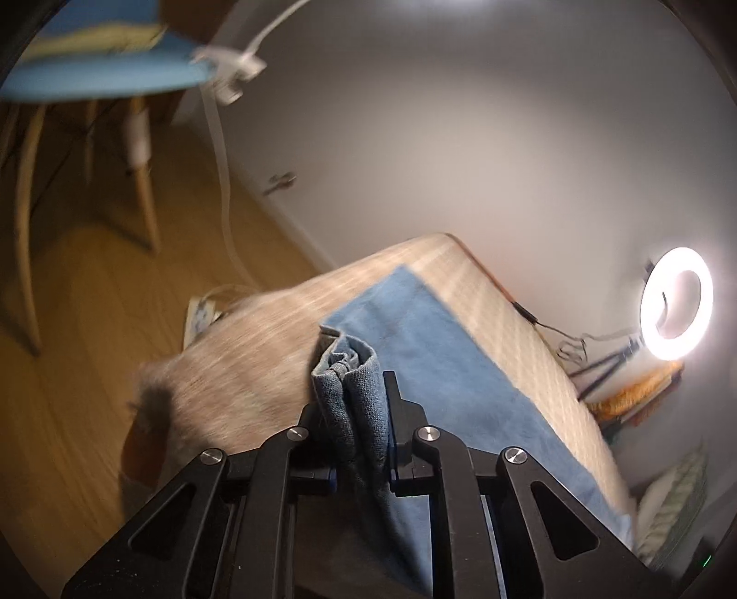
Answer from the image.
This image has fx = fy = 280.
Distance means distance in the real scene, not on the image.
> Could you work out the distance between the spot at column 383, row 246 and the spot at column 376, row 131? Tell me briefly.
Around 12.4 inches.
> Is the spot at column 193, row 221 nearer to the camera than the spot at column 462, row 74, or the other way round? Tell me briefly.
Closer: the spot at column 462, row 74
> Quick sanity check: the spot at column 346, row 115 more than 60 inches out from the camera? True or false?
false
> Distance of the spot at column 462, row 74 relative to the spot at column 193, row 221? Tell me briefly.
roughly 31.2 inches
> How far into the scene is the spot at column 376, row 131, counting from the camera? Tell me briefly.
25.1 inches, roughly.
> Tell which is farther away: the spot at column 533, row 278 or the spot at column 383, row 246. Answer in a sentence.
I'd go with the spot at column 383, row 246.
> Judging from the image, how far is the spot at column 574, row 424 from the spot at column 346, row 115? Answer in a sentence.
I'd say 35.3 inches.
